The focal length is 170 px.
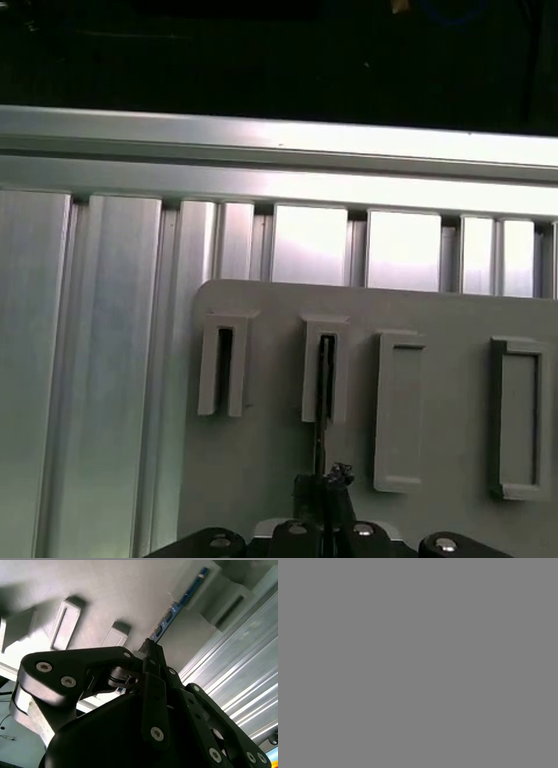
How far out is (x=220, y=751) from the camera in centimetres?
7.1

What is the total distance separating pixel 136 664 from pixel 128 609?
2.53 inches

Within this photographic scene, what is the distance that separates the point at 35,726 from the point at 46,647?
0.426 ft

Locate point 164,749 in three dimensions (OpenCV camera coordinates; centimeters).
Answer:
(0.9, 3.2, 6.3)

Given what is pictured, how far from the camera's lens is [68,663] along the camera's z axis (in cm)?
8.6

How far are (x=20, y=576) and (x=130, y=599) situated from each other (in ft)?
0.314

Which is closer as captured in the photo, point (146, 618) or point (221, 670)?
point (146, 618)

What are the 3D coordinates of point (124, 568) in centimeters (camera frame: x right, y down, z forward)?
(-1.2, -7.8, 14.1)

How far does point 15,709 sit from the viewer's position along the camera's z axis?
0.272 feet

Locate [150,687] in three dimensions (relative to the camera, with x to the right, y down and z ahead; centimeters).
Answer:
(0.6, 1.3, 9.3)

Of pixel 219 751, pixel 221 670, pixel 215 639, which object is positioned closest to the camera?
pixel 219 751

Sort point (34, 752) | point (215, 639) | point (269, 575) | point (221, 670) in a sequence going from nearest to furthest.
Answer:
point (269, 575)
point (215, 639)
point (221, 670)
point (34, 752)

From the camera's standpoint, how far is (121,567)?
0.141 m

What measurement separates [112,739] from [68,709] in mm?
24

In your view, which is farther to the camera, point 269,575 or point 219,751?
point 269,575

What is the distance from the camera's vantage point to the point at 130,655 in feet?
0.388

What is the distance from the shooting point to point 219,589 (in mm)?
148

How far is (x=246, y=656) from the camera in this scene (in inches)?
7.43

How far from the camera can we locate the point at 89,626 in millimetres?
169

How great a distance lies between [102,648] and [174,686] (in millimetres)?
52

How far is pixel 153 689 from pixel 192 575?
0.319 feet

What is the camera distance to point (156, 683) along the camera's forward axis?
0.098 m

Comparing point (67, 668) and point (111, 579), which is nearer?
point (67, 668)
